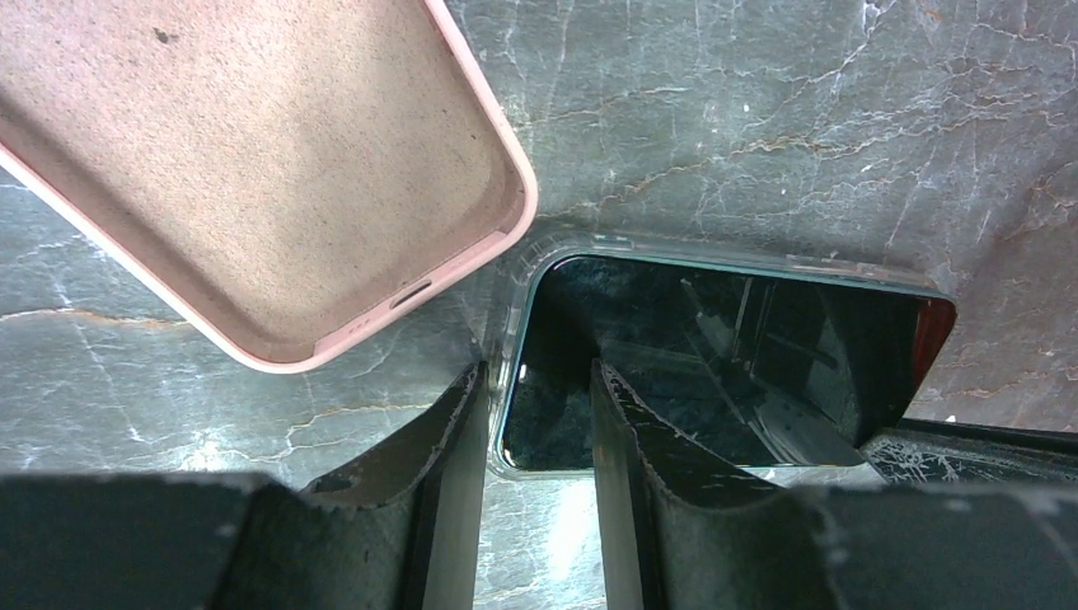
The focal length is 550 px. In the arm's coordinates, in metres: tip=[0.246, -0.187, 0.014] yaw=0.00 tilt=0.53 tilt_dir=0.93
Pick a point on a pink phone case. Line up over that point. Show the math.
Pink phone case: pixel (267, 140)
Spot straight below the gripper: (541, 374)
Gap right in the picture ≈ -0.055 m
Gap up in the picture ≈ 0.065 m
Picture right, in the arm's axes = (cos(yaw), sin(yaw)) = (cos(0.00), sin(0.00)) = (1.000, 0.000)
Picture up, in the arm's axes = (-sin(yaw), cos(yaw)) = (0.000, 1.000)
Move = gap right × picture right + gap up × picture up = -0.055 × (1.000, 0.000) + 0.065 × (0.000, 1.000) = (-0.055, 0.065) m
Target = tip + move = (0.246, -0.187) + (-0.055, 0.065) = (0.191, -0.122) m
Distance to move = √((-0.055)² + 0.065²) = 0.085 m
Lined up already (within 0.02 m)? 0.085 ≥ 0.02, so no
